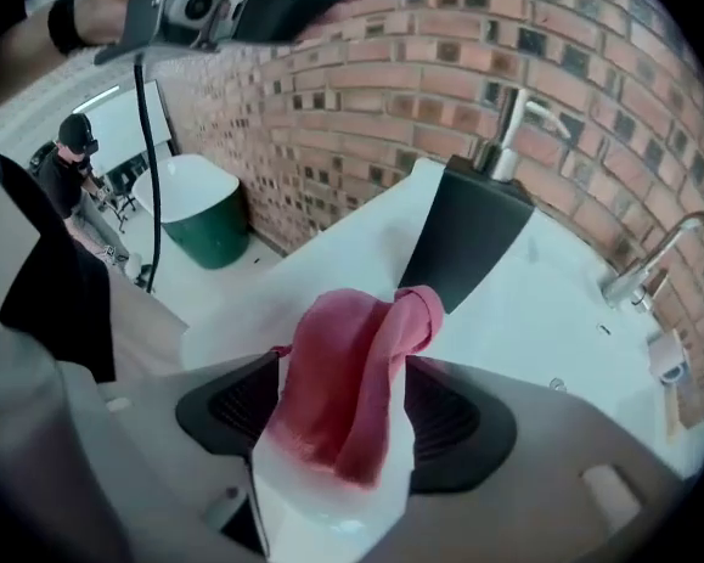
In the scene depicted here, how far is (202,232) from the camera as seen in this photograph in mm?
823

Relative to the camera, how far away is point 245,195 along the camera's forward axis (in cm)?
104.3

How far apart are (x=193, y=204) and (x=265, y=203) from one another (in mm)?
423

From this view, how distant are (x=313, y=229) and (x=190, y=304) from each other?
99.3 centimetres

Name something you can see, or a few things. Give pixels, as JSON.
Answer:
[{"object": "dispenser", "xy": [472, 236]}, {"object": "cloth", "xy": [350, 376]}]

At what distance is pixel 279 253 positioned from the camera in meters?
1.254

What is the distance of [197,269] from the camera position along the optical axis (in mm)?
1086

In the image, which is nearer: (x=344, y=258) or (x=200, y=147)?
(x=344, y=258)

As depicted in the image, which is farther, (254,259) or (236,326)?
(254,259)

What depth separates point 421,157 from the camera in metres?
0.346

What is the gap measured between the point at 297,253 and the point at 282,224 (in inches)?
35.49

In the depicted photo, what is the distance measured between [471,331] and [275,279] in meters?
0.202

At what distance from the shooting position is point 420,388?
0.251 ft

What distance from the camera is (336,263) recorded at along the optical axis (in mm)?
189

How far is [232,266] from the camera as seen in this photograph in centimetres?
115.7

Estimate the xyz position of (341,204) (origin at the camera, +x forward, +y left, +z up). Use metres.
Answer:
(0.600, 0.037, 0.267)

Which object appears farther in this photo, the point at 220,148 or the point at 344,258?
the point at 220,148

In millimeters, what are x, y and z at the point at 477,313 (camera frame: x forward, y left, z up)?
(177, -135, -36)
